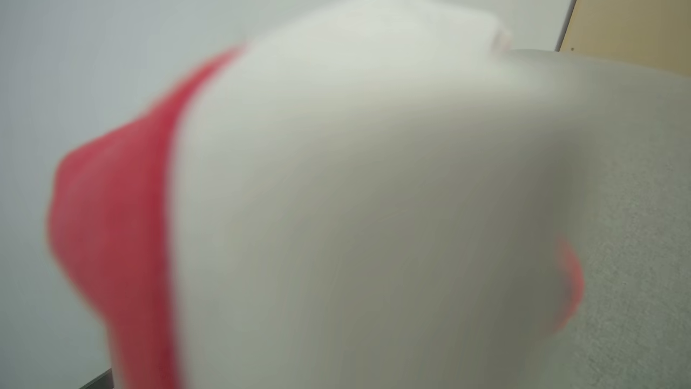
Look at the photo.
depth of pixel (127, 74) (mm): 271
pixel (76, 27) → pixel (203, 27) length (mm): 112
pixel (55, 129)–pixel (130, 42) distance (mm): 118
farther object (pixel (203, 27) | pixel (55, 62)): pixel (203, 27)
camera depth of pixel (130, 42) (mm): 258
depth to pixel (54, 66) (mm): 231
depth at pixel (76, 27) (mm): 226
